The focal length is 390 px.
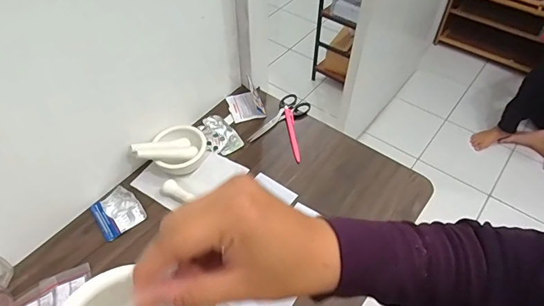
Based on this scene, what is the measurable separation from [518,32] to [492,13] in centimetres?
15.7

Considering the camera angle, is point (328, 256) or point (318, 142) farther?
point (318, 142)

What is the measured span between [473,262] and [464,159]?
1609 millimetres

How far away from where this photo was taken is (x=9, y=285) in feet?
1.906

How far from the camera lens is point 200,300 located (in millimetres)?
207

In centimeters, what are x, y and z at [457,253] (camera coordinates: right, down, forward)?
(12.6, 6.8, 26.7)

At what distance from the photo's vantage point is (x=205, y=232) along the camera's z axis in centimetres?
19.8

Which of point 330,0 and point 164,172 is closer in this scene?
point 164,172

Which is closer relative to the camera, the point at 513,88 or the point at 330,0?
the point at 330,0

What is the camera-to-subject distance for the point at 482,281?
0.263 metres

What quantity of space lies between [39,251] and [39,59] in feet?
1.094

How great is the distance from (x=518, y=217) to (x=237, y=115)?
1.314 metres

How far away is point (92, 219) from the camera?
66.7 cm

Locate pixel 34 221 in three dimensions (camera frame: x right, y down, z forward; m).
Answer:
(-0.399, 0.114, 0.657)

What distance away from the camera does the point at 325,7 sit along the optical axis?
1.738 metres

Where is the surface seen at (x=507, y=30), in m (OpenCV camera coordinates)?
(1.184, -0.614, 1.965)

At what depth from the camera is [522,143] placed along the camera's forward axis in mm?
1699

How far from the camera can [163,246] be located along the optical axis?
20.1 cm

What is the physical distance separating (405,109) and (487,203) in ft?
1.798

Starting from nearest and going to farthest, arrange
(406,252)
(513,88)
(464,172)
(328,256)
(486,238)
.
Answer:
(328,256) < (406,252) < (486,238) < (464,172) < (513,88)

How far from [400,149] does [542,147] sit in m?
0.603

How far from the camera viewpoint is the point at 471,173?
1.675m

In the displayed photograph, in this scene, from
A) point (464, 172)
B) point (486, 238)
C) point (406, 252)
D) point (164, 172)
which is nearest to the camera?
point (406, 252)
